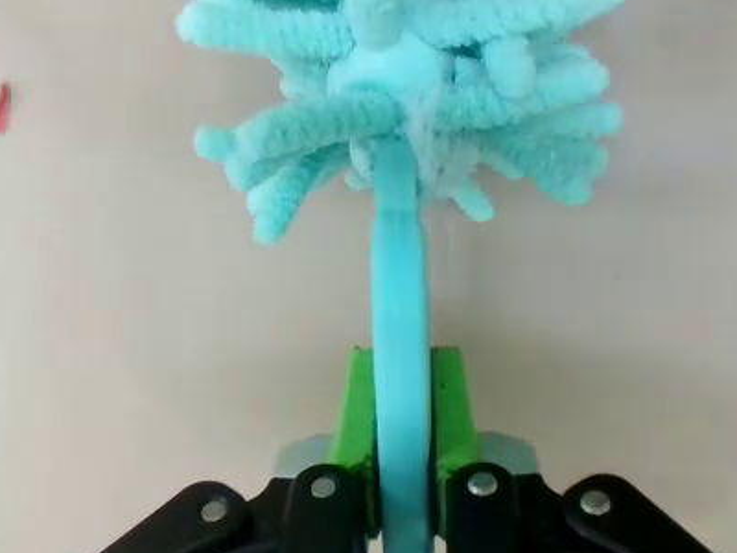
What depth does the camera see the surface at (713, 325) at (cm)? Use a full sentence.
The z-distance from the camera to the surface at (713, 325) is 19.5 centimeters.

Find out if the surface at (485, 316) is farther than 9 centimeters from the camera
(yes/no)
Yes

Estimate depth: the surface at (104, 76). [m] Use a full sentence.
In this image, the depth of the surface at (104, 76) is roughly 0.232 meters.

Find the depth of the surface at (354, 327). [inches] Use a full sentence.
The estimated depth of the surface at (354, 327) from the camera is 8.7 inches.

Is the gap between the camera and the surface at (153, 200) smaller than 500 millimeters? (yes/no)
Yes

